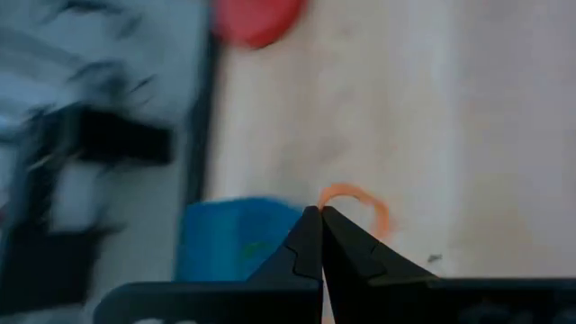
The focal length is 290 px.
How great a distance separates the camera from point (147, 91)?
7.007 ft

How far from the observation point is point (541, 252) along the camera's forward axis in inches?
8.05

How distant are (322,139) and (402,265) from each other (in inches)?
10.25

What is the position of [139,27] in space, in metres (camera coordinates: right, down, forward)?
(-1.251, -1.139, 2.384)

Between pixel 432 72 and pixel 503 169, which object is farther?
pixel 432 72

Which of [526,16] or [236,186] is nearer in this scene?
[526,16]

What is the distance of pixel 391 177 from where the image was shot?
27.0cm

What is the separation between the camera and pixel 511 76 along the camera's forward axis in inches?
9.14

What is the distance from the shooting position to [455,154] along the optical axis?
244 mm

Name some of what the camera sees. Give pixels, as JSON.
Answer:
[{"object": "orange-tan rubber band", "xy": [356, 202]}]

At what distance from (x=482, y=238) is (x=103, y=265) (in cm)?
246.9

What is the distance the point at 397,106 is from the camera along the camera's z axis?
0.28m

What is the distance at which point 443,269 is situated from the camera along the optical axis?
23.5cm

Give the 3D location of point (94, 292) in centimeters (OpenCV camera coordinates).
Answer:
(-142.4, 91.8, 208.9)

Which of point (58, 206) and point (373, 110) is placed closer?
point (373, 110)

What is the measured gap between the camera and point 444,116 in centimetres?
25.4

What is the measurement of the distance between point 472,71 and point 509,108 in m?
0.04

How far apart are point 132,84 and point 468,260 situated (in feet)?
8.42
